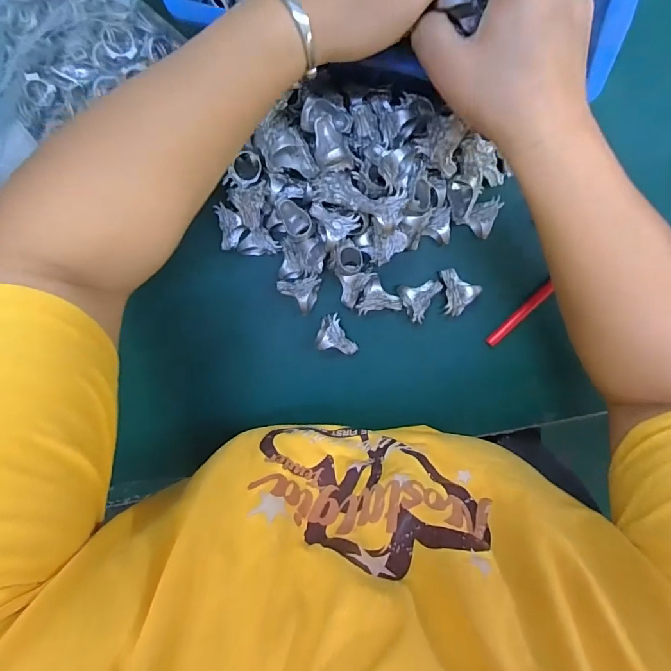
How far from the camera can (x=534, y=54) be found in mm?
210

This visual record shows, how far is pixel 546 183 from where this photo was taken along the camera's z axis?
23.4 cm

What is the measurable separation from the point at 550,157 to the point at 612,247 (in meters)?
0.061

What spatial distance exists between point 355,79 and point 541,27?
15.4cm

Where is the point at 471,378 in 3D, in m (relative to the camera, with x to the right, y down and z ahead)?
(0.124, 0.039, 0.383)

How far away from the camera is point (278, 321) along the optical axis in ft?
1.289

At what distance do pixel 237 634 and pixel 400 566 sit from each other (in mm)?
86

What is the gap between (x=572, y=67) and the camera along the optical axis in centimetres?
22.0

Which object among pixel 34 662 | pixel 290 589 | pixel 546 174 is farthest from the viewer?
pixel 546 174

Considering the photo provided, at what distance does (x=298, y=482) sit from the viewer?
10.09 inches

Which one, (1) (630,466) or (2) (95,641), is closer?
(2) (95,641)

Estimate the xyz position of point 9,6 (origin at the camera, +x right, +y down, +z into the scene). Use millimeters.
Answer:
(-222, -224, 286)

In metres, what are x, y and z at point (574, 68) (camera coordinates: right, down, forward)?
(0.126, -0.141, 0.221)

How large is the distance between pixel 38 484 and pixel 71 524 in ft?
0.071

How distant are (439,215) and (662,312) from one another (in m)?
0.173

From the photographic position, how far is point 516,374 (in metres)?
0.379

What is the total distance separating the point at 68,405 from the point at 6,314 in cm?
4.5

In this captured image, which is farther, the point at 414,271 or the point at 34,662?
the point at 414,271

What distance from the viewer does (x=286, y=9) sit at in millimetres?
210

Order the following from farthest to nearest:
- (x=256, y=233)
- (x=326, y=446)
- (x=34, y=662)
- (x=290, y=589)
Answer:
(x=256, y=233) > (x=326, y=446) > (x=290, y=589) > (x=34, y=662)

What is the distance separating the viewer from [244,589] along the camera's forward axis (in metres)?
0.182

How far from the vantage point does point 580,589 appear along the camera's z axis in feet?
0.598

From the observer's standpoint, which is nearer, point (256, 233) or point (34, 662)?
point (34, 662)
